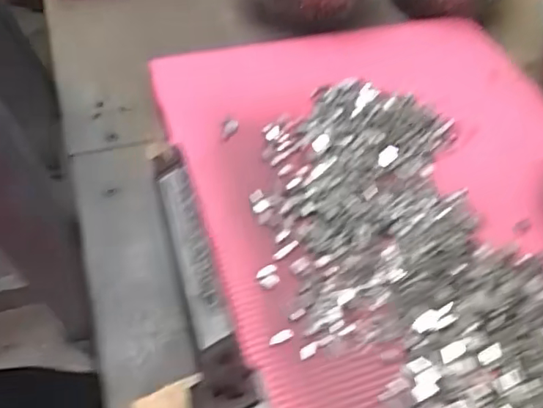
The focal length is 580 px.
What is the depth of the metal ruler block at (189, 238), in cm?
30.8
